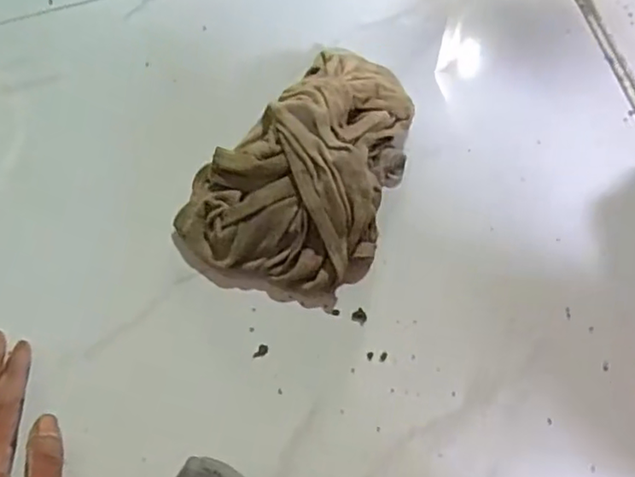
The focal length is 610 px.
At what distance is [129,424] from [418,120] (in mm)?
323

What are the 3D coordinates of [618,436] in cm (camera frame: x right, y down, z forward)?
(20.4, 13.4, 41.3)

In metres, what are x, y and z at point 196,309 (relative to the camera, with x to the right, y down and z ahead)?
(-0.090, 0.053, 0.455)

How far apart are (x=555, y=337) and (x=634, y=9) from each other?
1.001 feet

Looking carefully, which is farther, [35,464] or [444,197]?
[444,197]

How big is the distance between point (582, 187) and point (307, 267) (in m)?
0.226

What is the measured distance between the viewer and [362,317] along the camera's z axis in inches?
17.62

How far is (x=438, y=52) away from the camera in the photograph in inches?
20.60

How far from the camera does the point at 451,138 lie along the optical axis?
19.51 inches

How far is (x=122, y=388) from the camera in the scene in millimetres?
438

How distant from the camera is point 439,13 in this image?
1.748 ft

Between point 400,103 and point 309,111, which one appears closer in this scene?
point 309,111

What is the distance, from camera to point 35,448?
1.343 ft

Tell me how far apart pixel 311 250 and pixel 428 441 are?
0.510ft

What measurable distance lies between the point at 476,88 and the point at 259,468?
345 mm

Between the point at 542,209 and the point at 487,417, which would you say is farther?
the point at 542,209

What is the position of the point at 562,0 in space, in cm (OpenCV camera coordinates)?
(21.3, -20.7, 52.9)

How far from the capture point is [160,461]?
0.420m

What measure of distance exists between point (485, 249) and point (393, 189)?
0.084 m

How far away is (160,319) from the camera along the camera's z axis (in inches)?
17.81

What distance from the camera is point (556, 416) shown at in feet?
1.378
